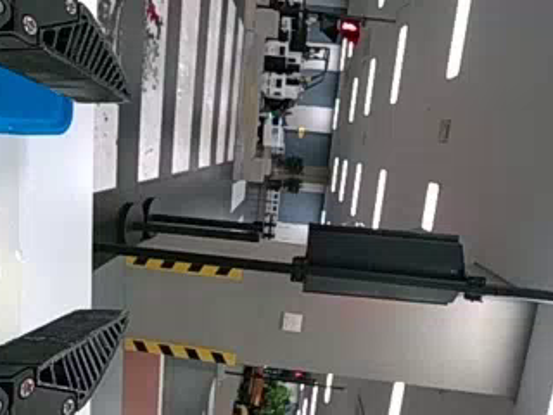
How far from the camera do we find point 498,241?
2792 millimetres

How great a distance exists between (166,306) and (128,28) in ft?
5.503

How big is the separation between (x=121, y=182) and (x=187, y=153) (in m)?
1.307

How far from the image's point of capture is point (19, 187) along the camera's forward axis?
39.8 centimetres

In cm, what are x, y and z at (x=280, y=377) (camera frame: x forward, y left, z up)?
(752.6, -8.3, -342.9)

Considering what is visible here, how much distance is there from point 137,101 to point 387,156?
15.140ft

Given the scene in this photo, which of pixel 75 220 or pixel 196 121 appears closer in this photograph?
pixel 75 220

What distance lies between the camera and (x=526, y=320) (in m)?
2.307

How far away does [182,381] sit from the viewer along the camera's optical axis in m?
4.405

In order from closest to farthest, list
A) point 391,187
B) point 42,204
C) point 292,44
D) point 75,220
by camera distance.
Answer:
point 42,204
point 75,220
point 391,187
point 292,44

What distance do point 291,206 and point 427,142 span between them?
223.99 inches

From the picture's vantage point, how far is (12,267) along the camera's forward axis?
1.333 ft

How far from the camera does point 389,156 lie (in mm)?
5971

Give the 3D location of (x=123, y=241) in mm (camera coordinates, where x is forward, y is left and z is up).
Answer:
(2258, 936, -206)

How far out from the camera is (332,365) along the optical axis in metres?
2.391

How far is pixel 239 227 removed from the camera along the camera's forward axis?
2.621 metres

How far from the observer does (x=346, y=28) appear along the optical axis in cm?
681.8

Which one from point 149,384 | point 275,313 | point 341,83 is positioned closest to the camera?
point 275,313

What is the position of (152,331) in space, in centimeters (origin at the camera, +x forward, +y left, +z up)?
(239.2, 79.9, -80.0)

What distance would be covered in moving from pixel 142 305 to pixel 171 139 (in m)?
1.326

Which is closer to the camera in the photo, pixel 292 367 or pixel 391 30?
pixel 292 367

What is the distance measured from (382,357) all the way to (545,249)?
1181 mm

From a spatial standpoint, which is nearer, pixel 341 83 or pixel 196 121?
pixel 196 121
